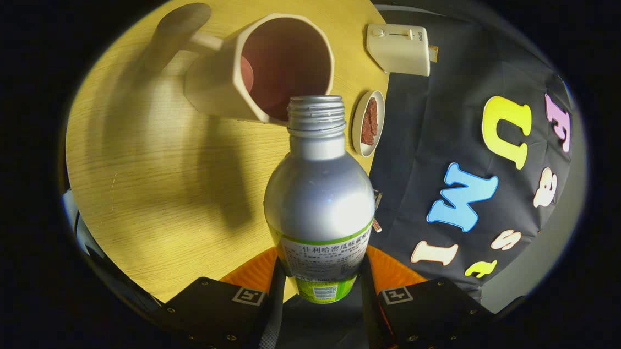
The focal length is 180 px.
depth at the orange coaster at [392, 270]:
91 millimeters
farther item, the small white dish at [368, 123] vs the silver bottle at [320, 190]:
the small white dish
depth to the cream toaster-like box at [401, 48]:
262 millimeters
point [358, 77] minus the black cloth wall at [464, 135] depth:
-138 millimeters
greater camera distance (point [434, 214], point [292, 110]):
point [434, 214]
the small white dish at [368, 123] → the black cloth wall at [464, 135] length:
439 millimeters
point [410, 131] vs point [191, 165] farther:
point [410, 131]
